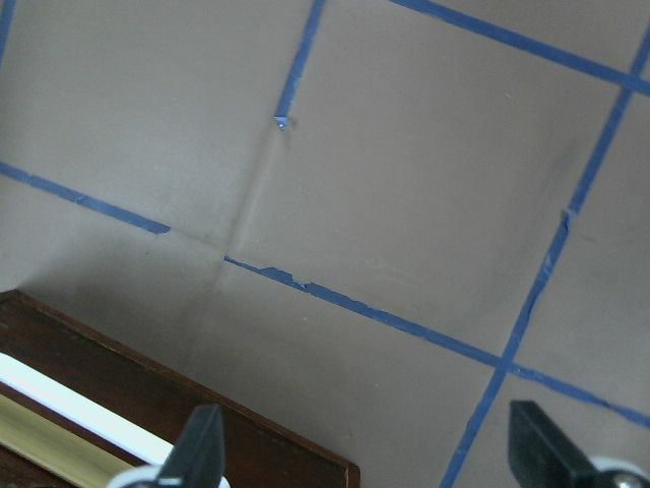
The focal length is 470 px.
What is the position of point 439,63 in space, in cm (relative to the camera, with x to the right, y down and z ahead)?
(8.6, -13.9, 36.3)

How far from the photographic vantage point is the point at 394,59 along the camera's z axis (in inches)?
14.39

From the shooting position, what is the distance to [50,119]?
395mm

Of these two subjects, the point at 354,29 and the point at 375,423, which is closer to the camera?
the point at 354,29

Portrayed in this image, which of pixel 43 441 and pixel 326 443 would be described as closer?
pixel 43 441

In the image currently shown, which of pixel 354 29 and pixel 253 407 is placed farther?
pixel 253 407

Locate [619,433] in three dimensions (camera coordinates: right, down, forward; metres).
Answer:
(0.241, 0.157, 0.388)

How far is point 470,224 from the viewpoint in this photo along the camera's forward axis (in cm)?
37.7

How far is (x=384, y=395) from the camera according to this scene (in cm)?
40.1

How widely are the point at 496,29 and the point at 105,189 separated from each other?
0.338 meters

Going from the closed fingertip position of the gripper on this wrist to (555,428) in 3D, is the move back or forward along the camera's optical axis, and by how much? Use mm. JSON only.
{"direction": "back", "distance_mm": 35}

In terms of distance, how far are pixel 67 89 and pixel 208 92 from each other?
0.120 m

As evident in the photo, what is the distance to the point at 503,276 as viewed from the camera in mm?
380

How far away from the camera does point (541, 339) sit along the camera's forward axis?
0.384 meters

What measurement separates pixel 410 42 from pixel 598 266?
229mm

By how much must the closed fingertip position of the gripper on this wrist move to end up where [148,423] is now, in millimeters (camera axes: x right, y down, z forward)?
(-138, 70, 175)

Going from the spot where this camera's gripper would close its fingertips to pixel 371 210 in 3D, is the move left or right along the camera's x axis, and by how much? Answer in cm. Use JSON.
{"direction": "right", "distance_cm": 2.4}

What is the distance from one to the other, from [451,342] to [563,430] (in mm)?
120

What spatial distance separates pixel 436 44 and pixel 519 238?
16.4 centimetres

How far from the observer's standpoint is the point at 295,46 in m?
0.370

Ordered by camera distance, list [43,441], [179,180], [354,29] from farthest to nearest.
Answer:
[179,180] → [354,29] → [43,441]

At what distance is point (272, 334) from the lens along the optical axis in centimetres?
40.3

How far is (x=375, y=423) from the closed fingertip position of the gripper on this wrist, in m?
0.265

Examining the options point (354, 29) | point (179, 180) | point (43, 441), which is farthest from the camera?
point (179, 180)

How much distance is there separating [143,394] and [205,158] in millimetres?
193

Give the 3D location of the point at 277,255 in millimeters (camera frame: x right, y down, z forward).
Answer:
(-41, 10, 393)

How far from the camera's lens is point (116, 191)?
1.306 feet
